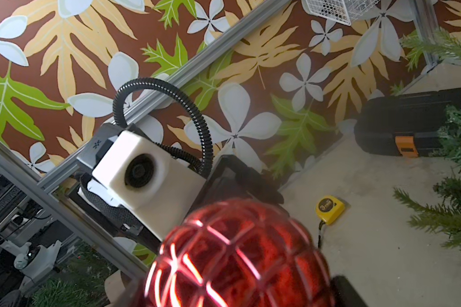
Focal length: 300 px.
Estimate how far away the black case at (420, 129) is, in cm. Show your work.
True size ≈ 14.2 cm
Endpoints: (416, 93), (423, 155)
Size in the image = √((423 − 416)² + (155 − 93)²) = 62 px
Depth = focal length × true size / size in the image = 300 × 14.2 / 62 = 68.7 cm
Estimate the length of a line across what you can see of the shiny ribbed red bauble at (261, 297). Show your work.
True size ≈ 4.8 cm
Endpoints: (144, 297), (333, 297)
Size in the image = 333 − 144 = 189 px
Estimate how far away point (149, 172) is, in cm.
18.2
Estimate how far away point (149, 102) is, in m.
0.69
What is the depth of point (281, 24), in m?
0.74
